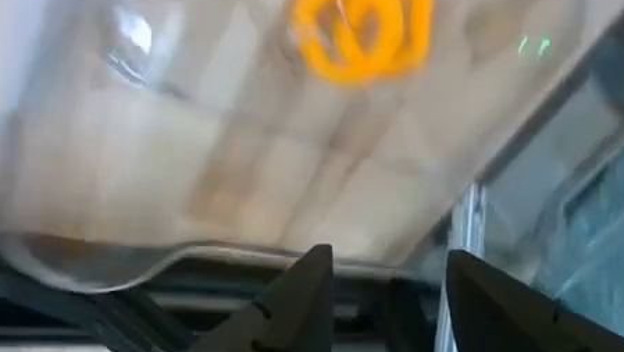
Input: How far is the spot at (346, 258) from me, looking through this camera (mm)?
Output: 380mm
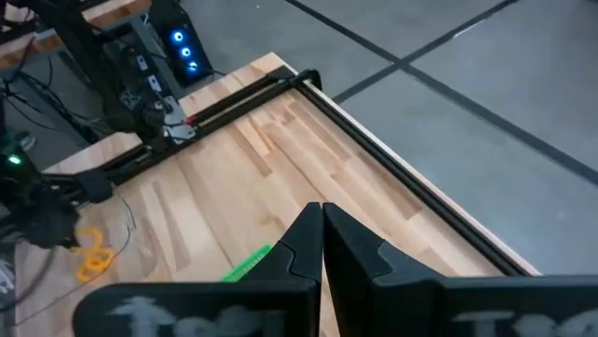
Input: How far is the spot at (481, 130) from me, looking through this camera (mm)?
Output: 1631mm
